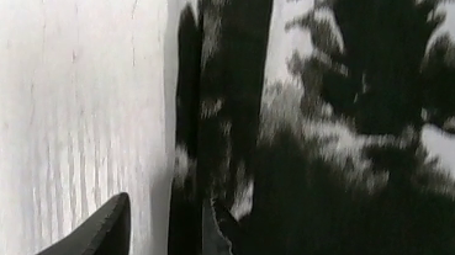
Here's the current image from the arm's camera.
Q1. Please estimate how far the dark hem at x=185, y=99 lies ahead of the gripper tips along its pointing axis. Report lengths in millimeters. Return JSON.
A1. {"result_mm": 37}

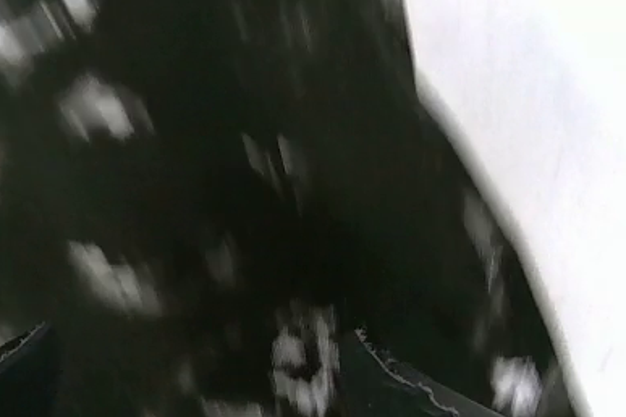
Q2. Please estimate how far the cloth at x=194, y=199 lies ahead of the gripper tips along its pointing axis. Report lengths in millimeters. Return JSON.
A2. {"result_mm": 80}

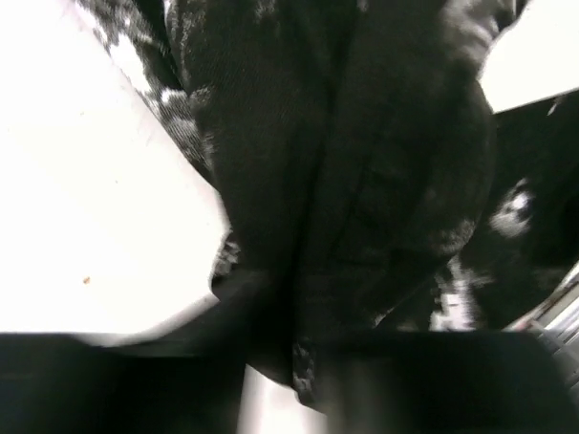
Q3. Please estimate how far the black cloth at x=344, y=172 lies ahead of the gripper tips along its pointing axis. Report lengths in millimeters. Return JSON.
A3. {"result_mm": 52}

